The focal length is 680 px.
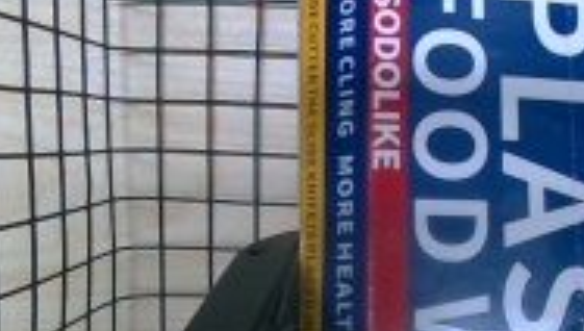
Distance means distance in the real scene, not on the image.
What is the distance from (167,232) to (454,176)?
122 millimetres

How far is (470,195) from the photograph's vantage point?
0.260ft

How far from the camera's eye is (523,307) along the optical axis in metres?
0.08

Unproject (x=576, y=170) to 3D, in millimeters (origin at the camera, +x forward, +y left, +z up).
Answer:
(79, -35, 0)

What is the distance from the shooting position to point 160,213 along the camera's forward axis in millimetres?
188

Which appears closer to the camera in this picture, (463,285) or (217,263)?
(463,285)

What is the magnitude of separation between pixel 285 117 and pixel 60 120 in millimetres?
54

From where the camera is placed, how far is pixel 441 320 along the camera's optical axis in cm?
7.8

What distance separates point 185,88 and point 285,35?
29 millimetres

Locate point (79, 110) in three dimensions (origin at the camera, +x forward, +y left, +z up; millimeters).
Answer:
(188, 53, 13)

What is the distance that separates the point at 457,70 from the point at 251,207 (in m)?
0.11

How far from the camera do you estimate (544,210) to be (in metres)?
0.08

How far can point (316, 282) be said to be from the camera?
8.3 centimetres

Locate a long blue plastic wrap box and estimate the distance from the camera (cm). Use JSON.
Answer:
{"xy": [494, 242], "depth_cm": 7.9}

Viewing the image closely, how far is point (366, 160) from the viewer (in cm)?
8.0

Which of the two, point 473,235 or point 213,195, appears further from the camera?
point 213,195

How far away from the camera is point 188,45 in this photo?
18.5 cm
